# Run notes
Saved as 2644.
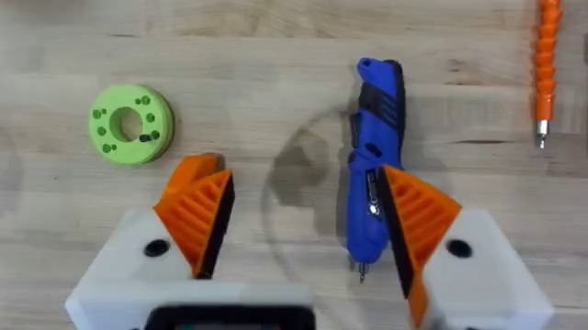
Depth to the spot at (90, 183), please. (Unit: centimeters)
Estimated at 39.2 centimetres.
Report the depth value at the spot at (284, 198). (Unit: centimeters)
That's 37.6 centimetres.
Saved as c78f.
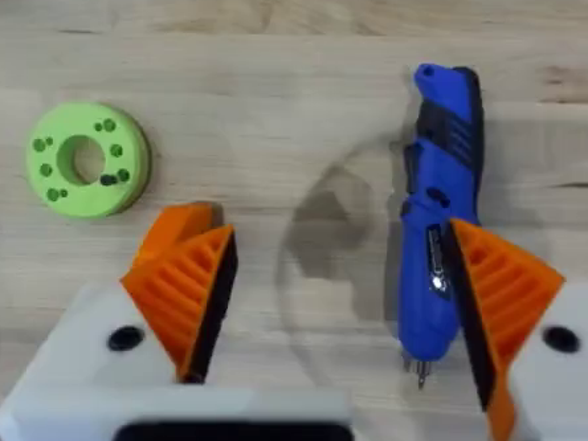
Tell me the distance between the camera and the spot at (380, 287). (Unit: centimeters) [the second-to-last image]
37.5 centimetres.
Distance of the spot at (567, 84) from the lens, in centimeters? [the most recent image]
About 33.8 centimetres.
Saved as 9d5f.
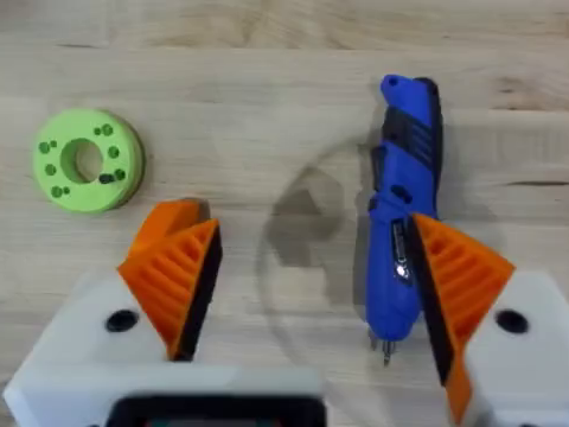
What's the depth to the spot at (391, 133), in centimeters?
Around 32.6 centimetres.
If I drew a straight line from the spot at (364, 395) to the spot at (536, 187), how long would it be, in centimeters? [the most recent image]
22.9 centimetres
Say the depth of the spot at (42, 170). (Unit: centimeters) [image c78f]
About 38.5 centimetres.
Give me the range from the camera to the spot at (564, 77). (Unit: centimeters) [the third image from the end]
It's about 34.7 centimetres away.
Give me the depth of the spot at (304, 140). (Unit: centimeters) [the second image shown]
Its depth is about 37.0 centimetres.
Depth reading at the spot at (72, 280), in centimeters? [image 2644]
I'd estimate 40.2 centimetres.
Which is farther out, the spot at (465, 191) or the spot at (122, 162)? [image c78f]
I think the spot at (122, 162).
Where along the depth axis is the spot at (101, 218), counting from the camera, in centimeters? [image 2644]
Maybe 39.4 centimetres.
